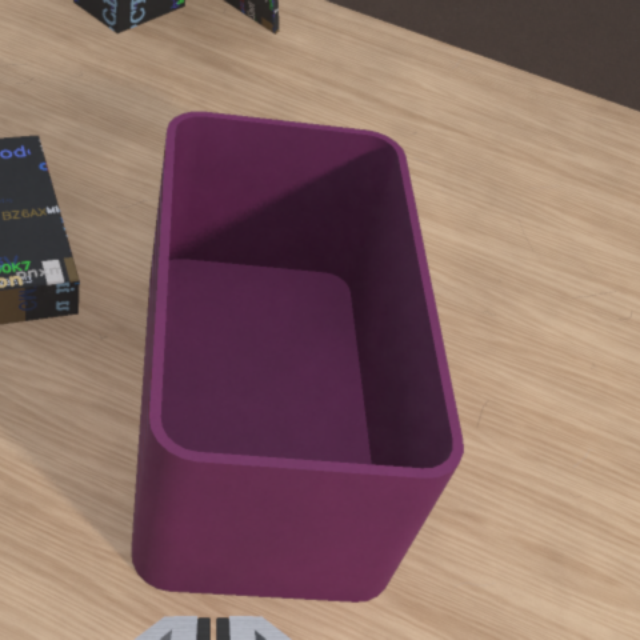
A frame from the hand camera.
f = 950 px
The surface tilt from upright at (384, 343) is 0°.
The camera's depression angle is 47°.
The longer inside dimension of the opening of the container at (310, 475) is 178 mm.
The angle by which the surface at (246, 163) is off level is 90°.
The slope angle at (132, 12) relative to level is 90°.
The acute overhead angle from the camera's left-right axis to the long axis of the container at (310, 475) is 86°.
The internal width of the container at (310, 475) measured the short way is 100 mm.
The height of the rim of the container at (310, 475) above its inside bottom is 91 mm.
